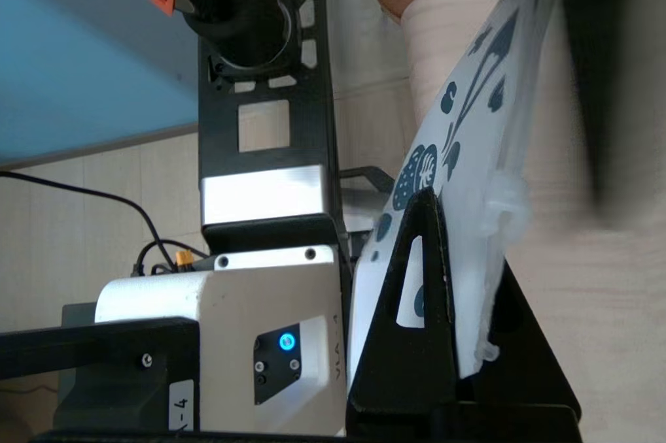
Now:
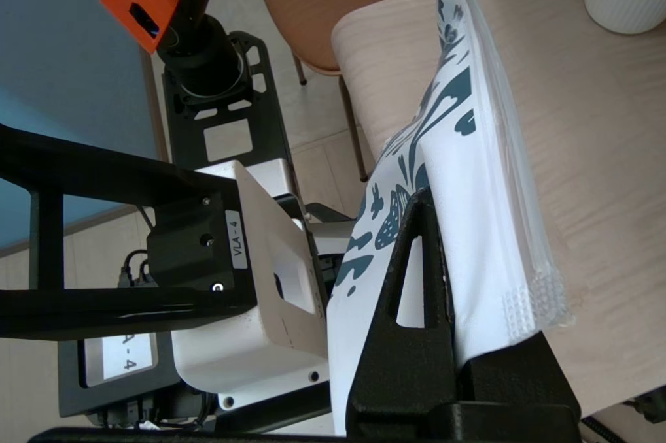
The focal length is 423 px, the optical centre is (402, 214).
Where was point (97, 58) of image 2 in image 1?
out of view
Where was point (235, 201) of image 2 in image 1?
[189, 363]
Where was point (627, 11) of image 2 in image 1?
out of view
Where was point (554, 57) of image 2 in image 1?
out of view
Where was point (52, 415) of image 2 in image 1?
hidden
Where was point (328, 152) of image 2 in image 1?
[399, 97]
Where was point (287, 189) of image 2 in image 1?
[321, 205]
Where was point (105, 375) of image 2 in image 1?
hidden
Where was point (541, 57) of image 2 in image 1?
out of view
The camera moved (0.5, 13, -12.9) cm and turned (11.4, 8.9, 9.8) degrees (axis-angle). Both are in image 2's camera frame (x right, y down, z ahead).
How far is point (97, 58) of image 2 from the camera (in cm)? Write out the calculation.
Match in image 1: out of view, so can't triangulate
Estimated depth ≈ 107.9 cm
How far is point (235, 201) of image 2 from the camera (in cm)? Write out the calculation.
Match in image 1: (189, 363)
Lens distortion: small
Corrected for the turn = (189, 363) rotated by (-11.4, -8.9, -9.8) degrees = (112, 538)
Shift in y = 538 - 201 = 337 px
Pixels from centre = 538 - 214 = 324 px
Depth = (focal length · move down - pixels from centre · move ahead) / shift = (423 · 13 - 324 · (-12.9)) / 337 = (5499 - (-4179.6)) / 337 = 9678.6 / 337 = 28.7 cm
